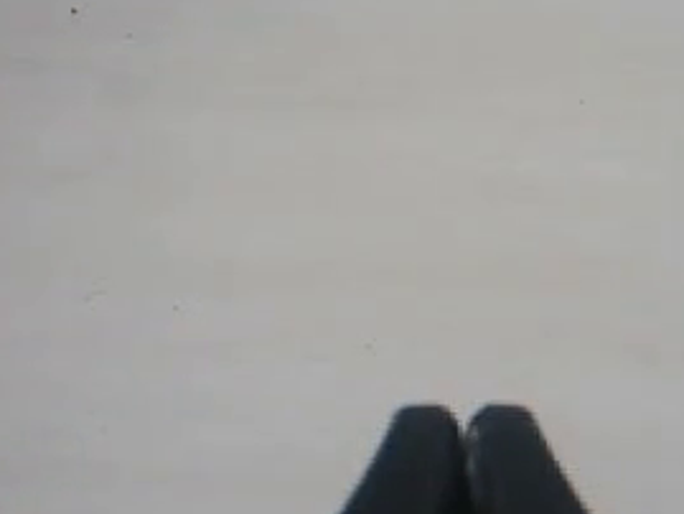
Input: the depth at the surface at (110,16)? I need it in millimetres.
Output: 559 mm.
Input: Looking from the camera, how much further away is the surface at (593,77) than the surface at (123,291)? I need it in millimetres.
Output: Roughly 83 mm farther from the camera.
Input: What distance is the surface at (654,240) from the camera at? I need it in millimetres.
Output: About 409 mm.
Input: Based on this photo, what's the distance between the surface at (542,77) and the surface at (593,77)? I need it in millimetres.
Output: It comes to 20 mm.
